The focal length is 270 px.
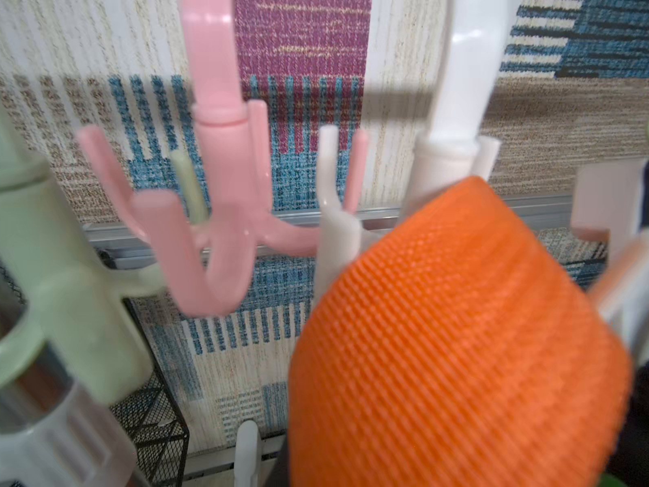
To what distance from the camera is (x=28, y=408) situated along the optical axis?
0.265 feet

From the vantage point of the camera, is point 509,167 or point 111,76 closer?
point 111,76

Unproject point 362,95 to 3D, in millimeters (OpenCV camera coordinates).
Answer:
(34, -128, 248)

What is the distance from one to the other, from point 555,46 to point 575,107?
0.083 m

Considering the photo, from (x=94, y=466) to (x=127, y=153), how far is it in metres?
0.210

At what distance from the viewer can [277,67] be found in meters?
0.220

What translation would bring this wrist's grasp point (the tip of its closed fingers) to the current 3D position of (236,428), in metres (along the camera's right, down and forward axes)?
(-0.144, 0.233, 0.354)

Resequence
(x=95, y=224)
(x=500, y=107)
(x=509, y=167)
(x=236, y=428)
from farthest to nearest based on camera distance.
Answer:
1. (x=236, y=428)
2. (x=509, y=167)
3. (x=500, y=107)
4. (x=95, y=224)

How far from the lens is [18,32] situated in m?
0.176

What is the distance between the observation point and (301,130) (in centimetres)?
25.2

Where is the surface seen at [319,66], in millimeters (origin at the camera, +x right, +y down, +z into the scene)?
(-4, -140, 226)

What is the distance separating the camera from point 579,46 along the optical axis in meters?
0.272

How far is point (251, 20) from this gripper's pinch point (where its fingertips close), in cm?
23.5

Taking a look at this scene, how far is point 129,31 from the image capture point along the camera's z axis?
18.8 centimetres

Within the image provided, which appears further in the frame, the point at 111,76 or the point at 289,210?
the point at 289,210

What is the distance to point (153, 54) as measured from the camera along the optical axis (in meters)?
0.197

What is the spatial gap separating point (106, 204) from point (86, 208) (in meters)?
0.016

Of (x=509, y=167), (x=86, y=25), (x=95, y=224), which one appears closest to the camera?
(x=86, y=25)

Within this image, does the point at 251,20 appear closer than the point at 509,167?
Yes

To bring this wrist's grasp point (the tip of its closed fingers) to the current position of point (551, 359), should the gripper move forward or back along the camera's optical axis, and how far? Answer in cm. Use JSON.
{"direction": "back", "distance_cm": 4.6}

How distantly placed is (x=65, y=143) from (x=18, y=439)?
0.218 metres

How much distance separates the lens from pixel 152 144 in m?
0.228

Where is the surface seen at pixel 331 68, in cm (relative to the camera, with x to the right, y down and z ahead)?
(0.6, -14.0, 22.9)

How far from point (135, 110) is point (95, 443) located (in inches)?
8.31

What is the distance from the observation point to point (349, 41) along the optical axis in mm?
222

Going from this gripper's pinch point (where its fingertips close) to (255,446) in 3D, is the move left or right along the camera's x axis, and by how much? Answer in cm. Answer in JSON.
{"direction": "left", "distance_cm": 1.7}

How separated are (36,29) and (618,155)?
62.1cm
